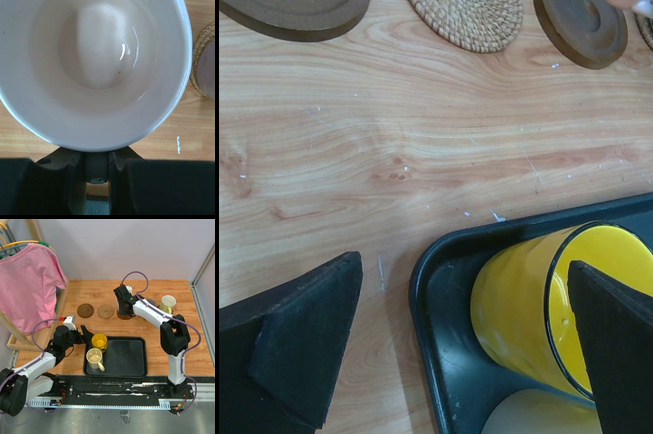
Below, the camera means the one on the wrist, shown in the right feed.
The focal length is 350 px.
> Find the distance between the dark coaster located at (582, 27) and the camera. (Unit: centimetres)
about 32 cm
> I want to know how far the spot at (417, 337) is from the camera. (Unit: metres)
about 0.20 m
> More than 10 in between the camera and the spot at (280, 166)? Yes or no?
no
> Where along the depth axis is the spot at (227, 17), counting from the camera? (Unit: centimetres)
about 21 cm
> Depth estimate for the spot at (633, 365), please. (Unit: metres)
about 0.09 m
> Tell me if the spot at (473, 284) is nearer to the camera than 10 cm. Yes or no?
no
